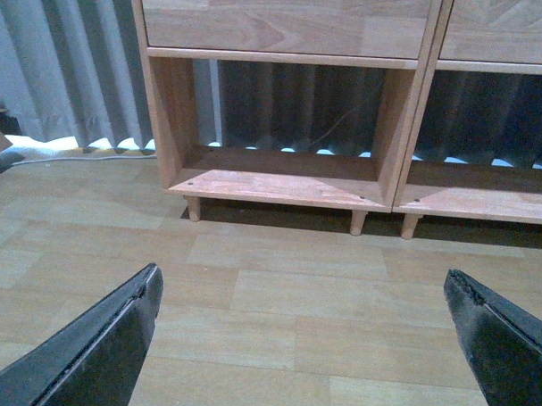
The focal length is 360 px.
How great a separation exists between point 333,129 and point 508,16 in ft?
1.73

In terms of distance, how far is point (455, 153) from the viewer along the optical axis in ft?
3.65

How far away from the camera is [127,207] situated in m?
1.04

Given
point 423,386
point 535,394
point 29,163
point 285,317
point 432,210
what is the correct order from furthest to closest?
point 29,163, point 432,210, point 285,317, point 423,386, point 535,394

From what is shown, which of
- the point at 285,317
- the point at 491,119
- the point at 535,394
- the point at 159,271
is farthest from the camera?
the point at 491,119

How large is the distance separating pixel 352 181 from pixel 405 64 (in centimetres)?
36.0

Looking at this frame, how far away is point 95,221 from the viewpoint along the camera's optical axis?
983 mm

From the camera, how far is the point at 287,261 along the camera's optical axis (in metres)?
0.88

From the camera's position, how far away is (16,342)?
67.7cm

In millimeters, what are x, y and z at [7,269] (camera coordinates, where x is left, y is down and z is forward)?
(623, 159, 835)

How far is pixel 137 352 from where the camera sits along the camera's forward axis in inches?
3.41

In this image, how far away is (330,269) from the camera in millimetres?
853

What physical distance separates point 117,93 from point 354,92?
763 millimetres

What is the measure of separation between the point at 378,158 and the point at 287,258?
0.39 metres

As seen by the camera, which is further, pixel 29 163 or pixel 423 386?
pixel 29 163

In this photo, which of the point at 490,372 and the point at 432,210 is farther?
the point at 432,210

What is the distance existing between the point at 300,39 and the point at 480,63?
0.36m

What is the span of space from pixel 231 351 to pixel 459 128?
2.991 feet

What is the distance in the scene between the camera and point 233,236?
0.95 metres

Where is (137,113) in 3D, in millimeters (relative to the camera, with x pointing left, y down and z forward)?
(445, -297, 1181)

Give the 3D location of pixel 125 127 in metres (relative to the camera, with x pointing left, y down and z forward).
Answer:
(0.508, -0.265, 1.242)

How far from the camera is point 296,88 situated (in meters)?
1.05

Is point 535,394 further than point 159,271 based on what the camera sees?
No
